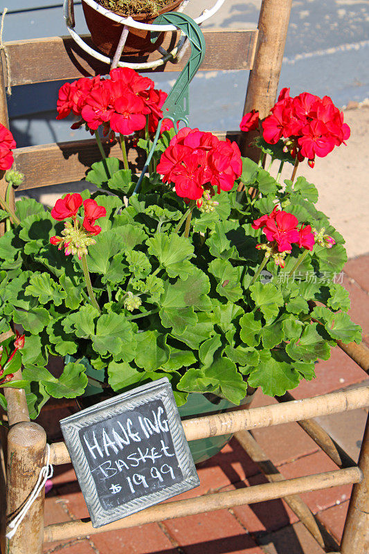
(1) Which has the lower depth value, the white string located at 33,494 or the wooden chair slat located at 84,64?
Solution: the white string
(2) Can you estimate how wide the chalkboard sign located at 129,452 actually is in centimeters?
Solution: about 17.3 cm
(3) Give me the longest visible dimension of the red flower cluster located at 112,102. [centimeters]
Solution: about 15.2 cm
